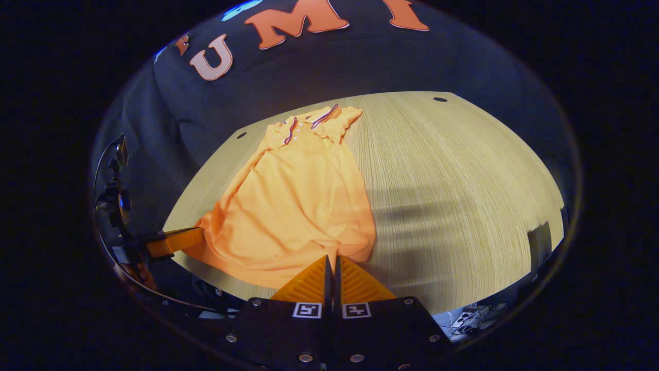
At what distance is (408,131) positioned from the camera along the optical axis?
0.311 meters

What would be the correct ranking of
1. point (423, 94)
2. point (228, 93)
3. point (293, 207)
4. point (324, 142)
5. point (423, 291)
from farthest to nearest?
point (228, 93) > point (423, 94) > point (324, 142) > point (293, 207) > point (423, 291)

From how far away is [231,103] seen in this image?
0.588 meters

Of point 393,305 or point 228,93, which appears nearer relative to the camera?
point 393,305

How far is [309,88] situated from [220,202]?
0.584 meters

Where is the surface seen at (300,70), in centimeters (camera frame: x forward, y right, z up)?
(47.4, -11.5, 52.7)

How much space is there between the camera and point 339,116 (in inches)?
16.56

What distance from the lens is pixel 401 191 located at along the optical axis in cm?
21.6

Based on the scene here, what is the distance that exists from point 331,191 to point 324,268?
14.3cm

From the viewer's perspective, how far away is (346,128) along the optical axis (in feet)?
1.231

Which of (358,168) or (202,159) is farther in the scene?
(202,159)

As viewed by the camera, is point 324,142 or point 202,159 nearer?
point 324,142

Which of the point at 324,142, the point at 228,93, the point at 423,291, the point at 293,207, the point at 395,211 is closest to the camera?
the point at 423,291

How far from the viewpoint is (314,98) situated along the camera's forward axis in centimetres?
60.0

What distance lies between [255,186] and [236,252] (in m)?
0.155

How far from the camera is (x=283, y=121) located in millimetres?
568

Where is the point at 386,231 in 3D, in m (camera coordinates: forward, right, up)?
(0.183, 0.068, -0.056)

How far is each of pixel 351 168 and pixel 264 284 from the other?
238 millimetres

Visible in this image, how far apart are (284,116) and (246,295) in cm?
69.0

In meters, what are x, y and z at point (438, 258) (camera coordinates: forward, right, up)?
(0.139, 0.120, -0.086)

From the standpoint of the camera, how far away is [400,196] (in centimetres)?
21.1

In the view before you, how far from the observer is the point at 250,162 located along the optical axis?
0.363m

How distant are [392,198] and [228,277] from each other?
11.03 inches
